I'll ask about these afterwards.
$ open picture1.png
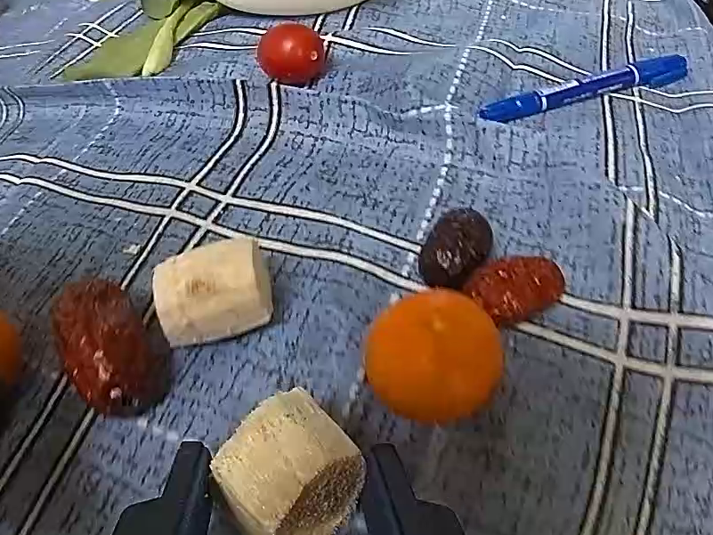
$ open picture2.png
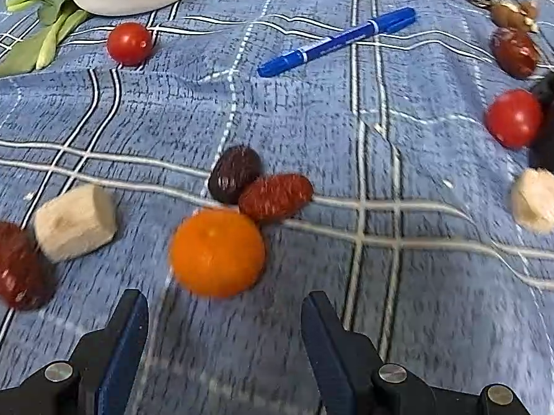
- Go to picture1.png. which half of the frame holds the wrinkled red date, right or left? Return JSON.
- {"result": "left"}
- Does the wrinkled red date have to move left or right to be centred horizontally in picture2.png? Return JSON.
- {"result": "right"}
